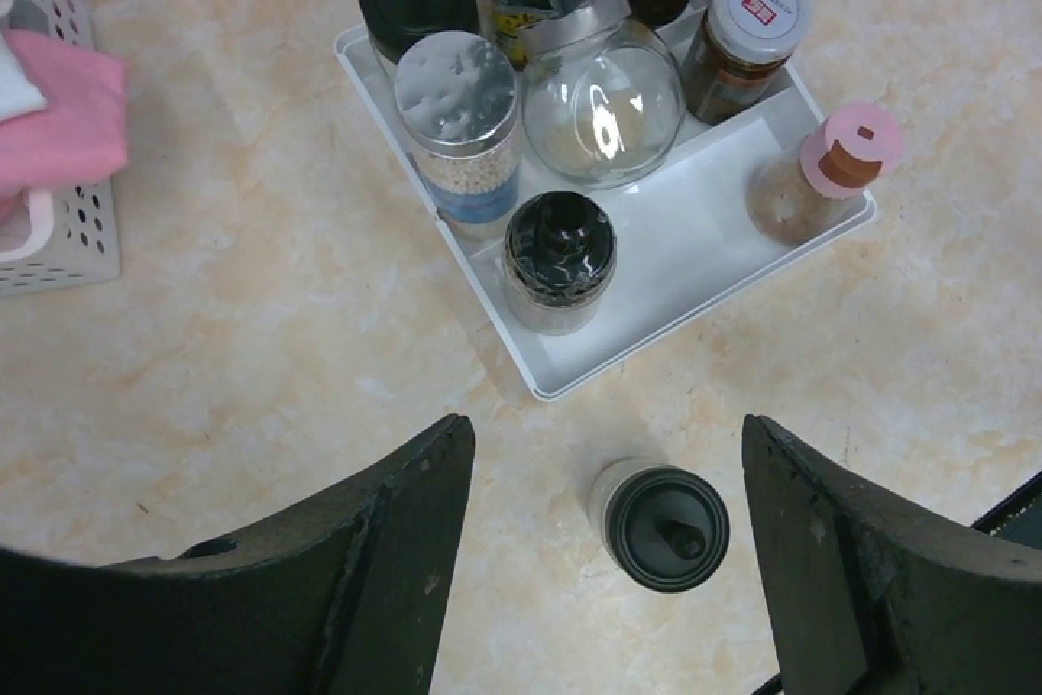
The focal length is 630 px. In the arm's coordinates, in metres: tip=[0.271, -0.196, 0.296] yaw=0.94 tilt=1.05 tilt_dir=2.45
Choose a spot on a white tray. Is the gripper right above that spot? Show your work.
White tray: pixel (695, 252)
Where the gripper would land: (558, 450)
Error right in the picture ≈ 0.096 m
Error up in the picture ≈ 0.142 m
Picture right, in the arm's axes = (cos(yaw), sin(yaw)) = (cos(0.94), sin(0.94)) = (0.590, 0.808)
Picture up, in the arm's axes = (-sin(yaw), cos(yaw)) = (-0.808, 0.590)
Move = error right × picture right + error up × picture up = 0.096 × (0.590, 0.808) + 0.142 × (-0.808, 0.590) = (-0.058, 0.161) m
Target = tip + move = (0.271, -0.196) + (-0.058, 0.161) = (0.213, -0.035) m
Length of the move = √((-0.058)² + 0.161²) = 0.171 m
Lined up (within 0.02 m)? 0.171 ≥ 0.02, so no
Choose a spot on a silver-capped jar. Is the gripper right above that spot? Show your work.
Silver-capped jar: pixel (456, 94)
Where the gripper would land: (558, 450)
Error right in the picture ≈ -0.056 m
Error up in the picture ≈ 0.158 m
Picture right, in the arm's axes = (cos(yaw), sin(yaw)) = (cos(0.94), sin(0.94)) = (0.590, 0.808)
Picture up, in the arm's axes = (-sin(yaw), cos(yaw)) = (-0.808, 0.590)
Move = error right × picture right + error up × picture up = -0.056 × (0.590, 0.808) + 0.158 × (-0.808, 0.590) = (-0.161, 0.048) m
Target = tip + move = (0.271, -0.196) + (-0.161, 0.048) = (0.110, -0.148) m
Length of the move = √((-0.161)² + 0.048²) = 0.168 m
Lined up (within 0.02 m)? 0.168 ≥ 0.02, so no
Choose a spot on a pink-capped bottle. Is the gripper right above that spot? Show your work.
Pink-capped bottle: pixel (805, 187)
Where the gripper would land: (558, 450)
Error right in the picture ≈ 0.147 m
Error up in the picture ≈ 0.162 m
Picture right, in the arm's axes = (cos(yaw), sin(yaw)) = (cos(0.94), sin(0.94)) = (0.590, 0.808)
Picture up, in the arm's axes = (-sin(yaw), cos(yaw)) = (-0.808, 0.590)
Move = error right × picture right + error up × picture up = 0.147 × (0.590, 0.808) + 0.162 × (-0.808, 0.590) = (-0.044, 0.214) m
Target = tip + move = (0.271, -0.196) + (-0.044, 0.214) = (0.227, 0.018) m
Length of the move = √((-0.044)² + 0.214²) = 0.218 m
Lined up (within 0.02 m)? 0.218 ≥ 0.02, so no
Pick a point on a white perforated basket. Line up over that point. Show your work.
White perforated basket: pixel (51, 252)
Where the gripper would land: (558, 450)
Error right in the picture ≈ -0.282 m
Error up in the picture ≈ 0.103 m
Picture right, in the arm's axes = (cos(yaw), sin(yaw)) = (cos(0.94), sin(0.94)) = (0.590, 0.808)
Picture up, in the arm's axes = (-sin(yaw), cos(yaw)) = (-0.808, 0.590)
Move = error right × picture right + error up × picture up = -0.282 × (0.590, 0.808) + 0.103 × (-0.808, 0.590) = (-0.250, -0.167) m
Target = tip + move = (0.271, -0.196) + (-0.250, -0.167) = (0.021, -0.363) m
Length of the move = √((-0.250)² + (-0.167)²) = 0.301 m
Lined up already (within 0.02 m)? 0.301 ≥ 0.02, so no
